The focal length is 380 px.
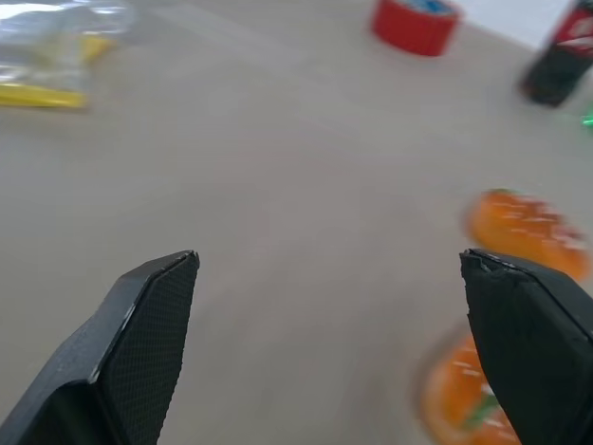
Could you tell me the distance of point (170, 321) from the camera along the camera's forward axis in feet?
0.265

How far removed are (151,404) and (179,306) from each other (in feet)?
0.075

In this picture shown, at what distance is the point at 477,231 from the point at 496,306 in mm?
176

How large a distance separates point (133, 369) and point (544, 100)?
1.678 feet

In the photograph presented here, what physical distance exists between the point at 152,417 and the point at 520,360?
0.073 metres

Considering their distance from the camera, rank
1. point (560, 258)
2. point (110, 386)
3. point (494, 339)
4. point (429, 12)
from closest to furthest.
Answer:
point (110, 386) < point (494, 339) < point (560, 258) < point (429, 12)

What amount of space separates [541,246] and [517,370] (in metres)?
0.177

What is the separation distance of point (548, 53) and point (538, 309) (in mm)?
439

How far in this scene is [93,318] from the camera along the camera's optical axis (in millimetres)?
66

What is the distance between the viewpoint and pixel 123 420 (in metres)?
0.061

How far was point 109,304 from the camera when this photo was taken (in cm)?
6.9

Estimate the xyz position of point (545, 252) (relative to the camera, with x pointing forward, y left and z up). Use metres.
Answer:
(0.218, -0.146, -0.018)

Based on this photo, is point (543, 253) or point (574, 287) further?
point (543, 253)

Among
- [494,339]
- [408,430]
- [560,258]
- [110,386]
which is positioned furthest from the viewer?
[560,258]

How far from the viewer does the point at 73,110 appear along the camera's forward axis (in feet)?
0.847

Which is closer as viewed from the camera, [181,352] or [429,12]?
[181,352]

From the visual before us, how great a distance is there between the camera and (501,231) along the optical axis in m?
0.228

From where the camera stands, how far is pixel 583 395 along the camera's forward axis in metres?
0.060

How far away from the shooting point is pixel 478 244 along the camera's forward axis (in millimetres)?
247

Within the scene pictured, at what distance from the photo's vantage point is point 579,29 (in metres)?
0.372

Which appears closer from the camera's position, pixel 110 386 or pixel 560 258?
pixel 110 386

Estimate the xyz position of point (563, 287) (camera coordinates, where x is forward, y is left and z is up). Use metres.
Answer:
(0.070, -0.050, -0.012)

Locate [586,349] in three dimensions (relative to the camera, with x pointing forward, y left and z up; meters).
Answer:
(0.060, -0.047, -0.021)
